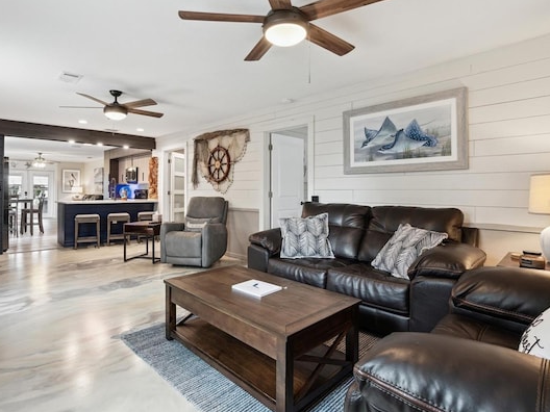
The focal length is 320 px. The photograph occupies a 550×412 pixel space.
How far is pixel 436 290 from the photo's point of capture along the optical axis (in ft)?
7.14

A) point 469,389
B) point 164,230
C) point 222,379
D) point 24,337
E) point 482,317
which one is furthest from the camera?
point 164,230

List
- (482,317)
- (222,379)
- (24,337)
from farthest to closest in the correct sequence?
(24,337) > (222,379) > (482,317)

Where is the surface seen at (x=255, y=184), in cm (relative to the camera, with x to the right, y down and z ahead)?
(-31, -34, 495)

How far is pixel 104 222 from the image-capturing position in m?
6.47

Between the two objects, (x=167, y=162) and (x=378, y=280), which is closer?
(x=378, y=280)

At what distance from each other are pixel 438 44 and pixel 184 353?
321 centimetres

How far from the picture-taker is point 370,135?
368cm

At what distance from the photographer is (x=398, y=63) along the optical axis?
320 cm

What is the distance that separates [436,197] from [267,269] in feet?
6.08

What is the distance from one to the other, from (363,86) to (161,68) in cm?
224

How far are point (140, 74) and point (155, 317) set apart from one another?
2488 millimetres

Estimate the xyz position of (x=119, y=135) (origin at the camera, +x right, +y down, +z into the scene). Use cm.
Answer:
(-330, -149, 645)

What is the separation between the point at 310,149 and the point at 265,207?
1184 mm

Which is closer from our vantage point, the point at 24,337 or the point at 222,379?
the point at 222,379

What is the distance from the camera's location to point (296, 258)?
10.4 ft

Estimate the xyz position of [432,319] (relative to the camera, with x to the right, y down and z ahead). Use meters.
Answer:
(1.05, 0.76, 2.22)

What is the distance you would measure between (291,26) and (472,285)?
1.73 meters

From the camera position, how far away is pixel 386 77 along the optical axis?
354 centimetres

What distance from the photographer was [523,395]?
22.8 inches

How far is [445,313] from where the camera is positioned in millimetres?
2160

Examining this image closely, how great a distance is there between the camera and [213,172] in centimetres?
559

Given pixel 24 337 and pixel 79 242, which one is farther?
pixel 79 242
